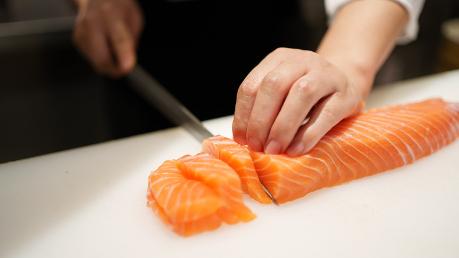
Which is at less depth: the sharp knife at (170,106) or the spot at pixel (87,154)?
spot at pixel (87,154)
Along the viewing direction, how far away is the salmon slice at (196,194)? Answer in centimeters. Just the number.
31.7
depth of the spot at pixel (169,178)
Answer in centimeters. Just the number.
33.7
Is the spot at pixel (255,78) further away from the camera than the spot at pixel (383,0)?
No
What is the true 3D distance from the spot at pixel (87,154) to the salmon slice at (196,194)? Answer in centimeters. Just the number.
12.0
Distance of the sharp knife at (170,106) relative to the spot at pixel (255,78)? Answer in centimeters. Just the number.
13.1
